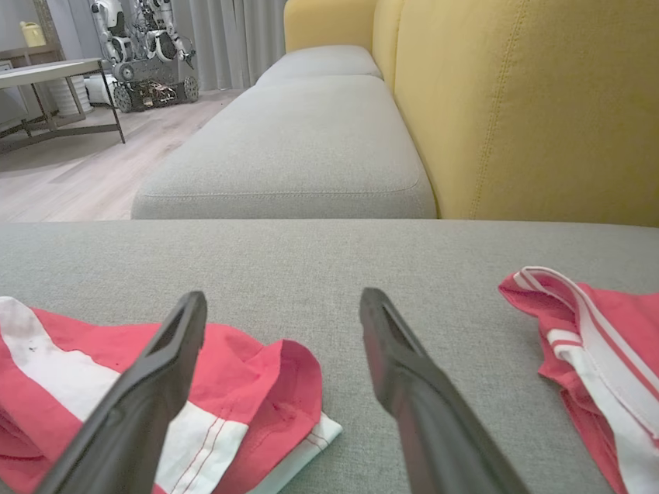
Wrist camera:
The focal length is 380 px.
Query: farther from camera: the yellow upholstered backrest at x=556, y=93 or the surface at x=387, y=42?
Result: the surface at x=387, y=42
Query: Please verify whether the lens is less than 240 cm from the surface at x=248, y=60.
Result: no
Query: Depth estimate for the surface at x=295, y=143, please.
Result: about 77.1 cm
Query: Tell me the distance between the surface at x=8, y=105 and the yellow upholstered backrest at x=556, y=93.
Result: about 299.6 cm
